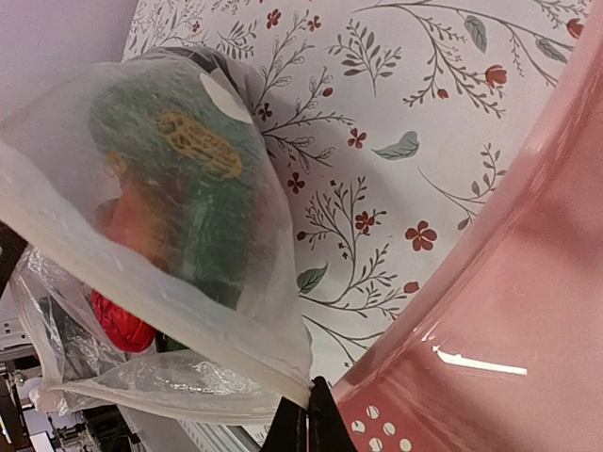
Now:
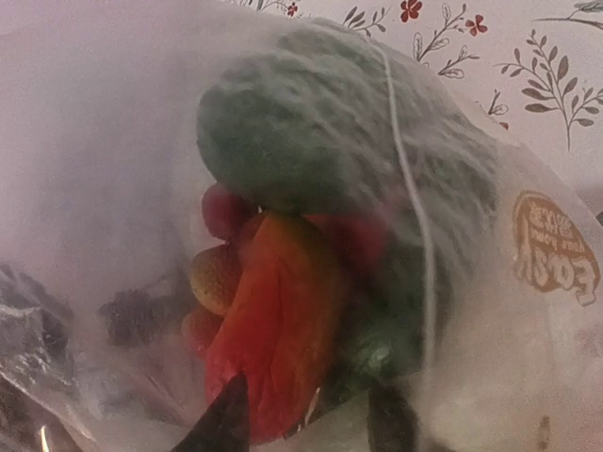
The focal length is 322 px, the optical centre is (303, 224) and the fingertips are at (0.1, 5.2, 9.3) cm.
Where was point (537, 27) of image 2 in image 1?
[354, 16]
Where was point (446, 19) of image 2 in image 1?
[294, 22]
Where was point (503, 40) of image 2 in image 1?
[331, 30]
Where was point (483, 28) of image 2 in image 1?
[318, 24]
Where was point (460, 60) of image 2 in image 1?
[302, 50]
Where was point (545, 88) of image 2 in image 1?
[357, 58]
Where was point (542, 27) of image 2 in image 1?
[357, 15]
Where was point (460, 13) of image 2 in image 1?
[304, 16]
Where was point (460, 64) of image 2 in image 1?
[302, 53]
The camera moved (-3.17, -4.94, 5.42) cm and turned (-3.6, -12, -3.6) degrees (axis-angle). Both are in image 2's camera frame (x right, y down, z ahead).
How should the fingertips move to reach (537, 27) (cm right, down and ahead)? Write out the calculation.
Match in image 1: (354, 16)
Lens distortion: too large to triangulate
Depth by eye ≈ 10.1 cm
Right of the camera ≈ 10.8 cm
Down from the camera ≈ -9.0 cm
Offset = (right, down, depth) − fingertips = (10.8, -9.0, 10.1) − (0.1, 5.2, 9.3) = (10.7, -14.2, 0.8) cm
If I closed now, would that point be between the fingertips? no
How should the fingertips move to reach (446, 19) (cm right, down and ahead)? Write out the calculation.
Match in image 1: (294, 22)
Lens distortion: too large to triangulate
Depth by eye ≈ 13.7 cm
Right of the camera ≈ 7.7 cm
Down from the camera ≈ -11.0 cm
Offset = (right, down, depth) − fingertips = (7.7, -11.0, 13.7) − (0.1, 5.2, 9.3) = (7.6, -16.2, 4.4) cm
If I closed now, would that point be between the fingertips? no
